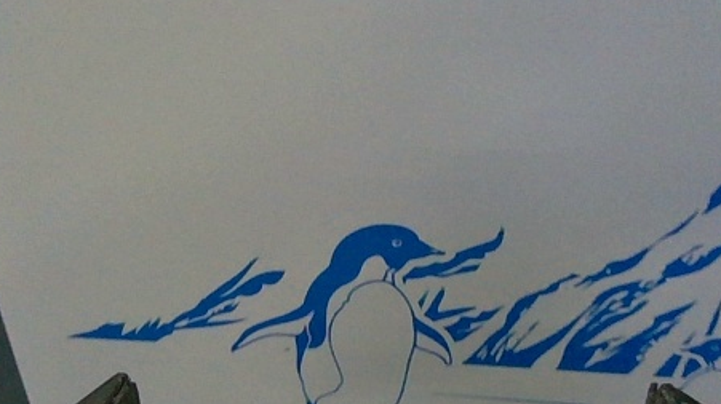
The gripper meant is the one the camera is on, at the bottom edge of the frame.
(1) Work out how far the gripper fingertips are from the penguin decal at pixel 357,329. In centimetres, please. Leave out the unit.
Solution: 18.0
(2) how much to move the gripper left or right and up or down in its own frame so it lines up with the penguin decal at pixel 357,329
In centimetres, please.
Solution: right 0.2; down 9.5
